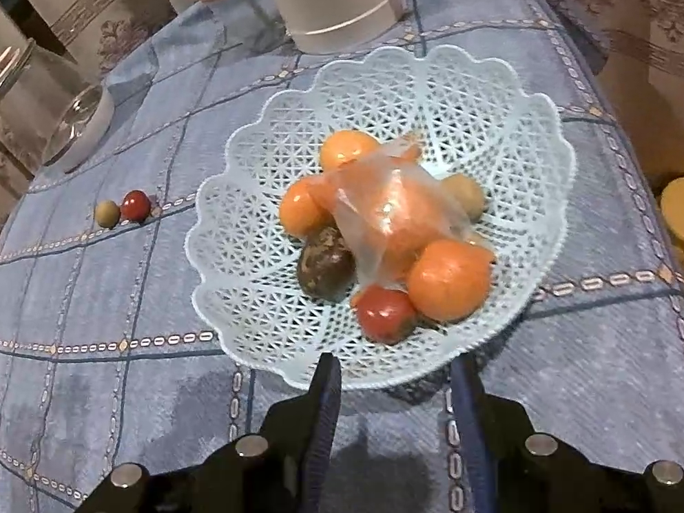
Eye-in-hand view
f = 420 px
1. If the small yellow-green round fruit at x=107, y=215 were pushed toward the left edge of the photo, would it get horizontally farther from the small red fruit at x=387, y=317?
yes
2. By the rule that equal-sized things look smaller with distance, which of two equal-sized objects at these positions would seem largest, the small yellow-green round fruit at x=107, y=215 or the orange at x=448, y=283?
the orange
3. Which side of the small red fruit at x=387, y=317, left or right from the camera's view, is nearer to the small yellow-green round fruit at x=107, y=215 for a hand to reach in?
left
4. If the orange at x=448, y=283 were knocked straight sideways toward the closer of the photo's left and right edges, which edge would it head for, right or left?
right
5. A crop window starts centred on the image; to move it farther from the orange at x=448, y=283, should it slide right or left?
left
